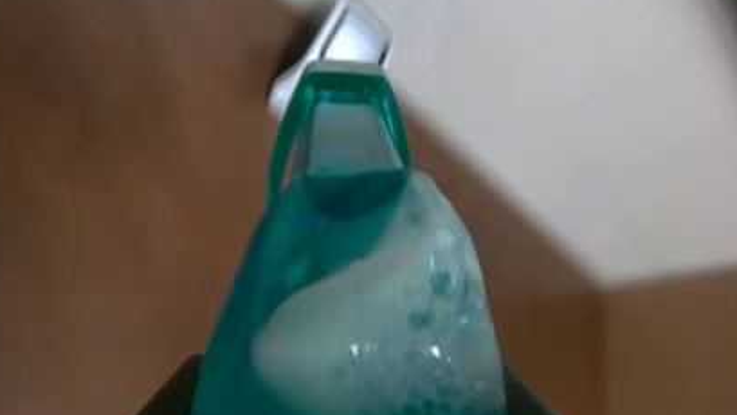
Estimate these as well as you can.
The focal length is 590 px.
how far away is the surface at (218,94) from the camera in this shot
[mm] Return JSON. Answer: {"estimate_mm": 569}
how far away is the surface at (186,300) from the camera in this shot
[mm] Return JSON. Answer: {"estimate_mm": 503}
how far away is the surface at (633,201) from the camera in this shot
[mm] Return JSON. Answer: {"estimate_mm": 916}
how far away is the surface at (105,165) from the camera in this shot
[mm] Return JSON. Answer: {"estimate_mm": 472}
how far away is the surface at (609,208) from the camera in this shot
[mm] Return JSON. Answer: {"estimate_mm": 942}
